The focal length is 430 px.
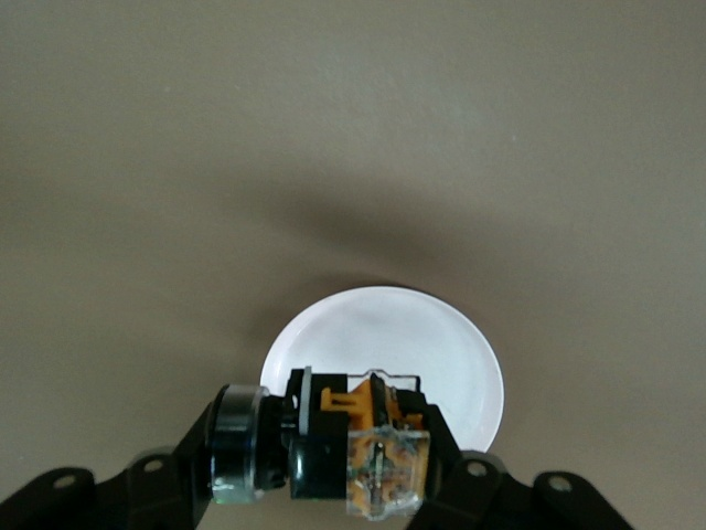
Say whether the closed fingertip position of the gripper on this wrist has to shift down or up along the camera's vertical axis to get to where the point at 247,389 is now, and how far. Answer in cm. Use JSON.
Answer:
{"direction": "up", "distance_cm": 2.0}

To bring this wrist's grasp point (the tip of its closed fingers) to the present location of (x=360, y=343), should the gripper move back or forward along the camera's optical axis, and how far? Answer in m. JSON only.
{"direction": "forward", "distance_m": 0.167}

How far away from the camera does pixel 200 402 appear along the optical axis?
351 millimetres

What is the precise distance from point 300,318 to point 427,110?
0.170m

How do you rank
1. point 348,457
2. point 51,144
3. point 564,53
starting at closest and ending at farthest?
1. point 348,457
2. point 564,53
3. point 51,144

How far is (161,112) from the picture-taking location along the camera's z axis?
29.5 centimetres

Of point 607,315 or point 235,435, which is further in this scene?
point 607,315

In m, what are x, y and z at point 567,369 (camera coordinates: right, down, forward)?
(0.164, 0.079, 0.329)

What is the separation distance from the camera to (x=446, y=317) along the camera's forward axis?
317mm

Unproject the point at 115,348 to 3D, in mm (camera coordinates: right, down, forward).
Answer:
(-194, 66, 343)

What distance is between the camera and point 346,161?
0.298m

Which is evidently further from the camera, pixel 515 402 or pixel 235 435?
pixel 515 402

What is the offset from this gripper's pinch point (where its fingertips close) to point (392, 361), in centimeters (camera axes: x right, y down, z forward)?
(3.9, 1.4, 16.9)

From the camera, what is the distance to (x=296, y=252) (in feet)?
1.037

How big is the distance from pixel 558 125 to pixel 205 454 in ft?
0.932

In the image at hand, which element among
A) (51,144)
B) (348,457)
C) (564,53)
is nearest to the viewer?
(348,457)

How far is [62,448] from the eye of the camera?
368 millimetres

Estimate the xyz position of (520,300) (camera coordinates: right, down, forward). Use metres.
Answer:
(0.122, 0.025, 0.317)

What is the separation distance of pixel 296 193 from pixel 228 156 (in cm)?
5.4

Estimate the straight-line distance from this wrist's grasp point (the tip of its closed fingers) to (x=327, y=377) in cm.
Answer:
3.2

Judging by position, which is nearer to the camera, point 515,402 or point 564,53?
point 564,53

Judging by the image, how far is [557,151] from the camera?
28.9cm

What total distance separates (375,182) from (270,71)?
10.2cm

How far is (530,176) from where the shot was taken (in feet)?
0.965

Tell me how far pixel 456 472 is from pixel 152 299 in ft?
0.947

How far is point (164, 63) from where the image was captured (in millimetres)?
287

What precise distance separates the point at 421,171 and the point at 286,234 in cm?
10.7
